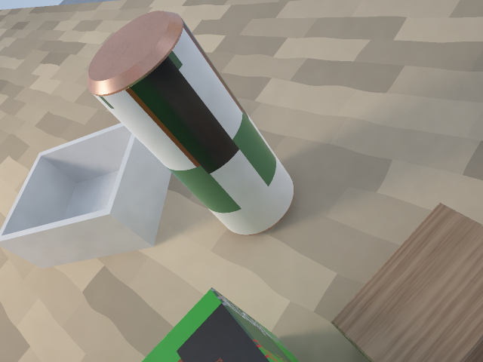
How far is the tray at (85, 190) away from the can at (191, 121) (cm)? 23.2
The spot at (152, 180) or the tray at (85, 190): which one is farther away from the camera? tray at (85, 190)
distance the spot at (306, 349) and the spot at (423, 243)
Report lengths in cm. 7.9
Need the farther of the spot at (306, 349) and the spot at (404, 313) from the camera. spot at (306, 349)
Say how far the spot at (132, 137) is from the spot at (404, 313). Report lengths in cm. 22.6
Which one is closer up, the can at (191, 121) or the spot at (356, 204)? can at (191, 121)
Let me know the depth of the spot at (423, 243). Report lengths in cm. 17.5
Which is closest to the camera between the spot at (132, 137) and the spot at (459, 311)? spot at (459, 311)
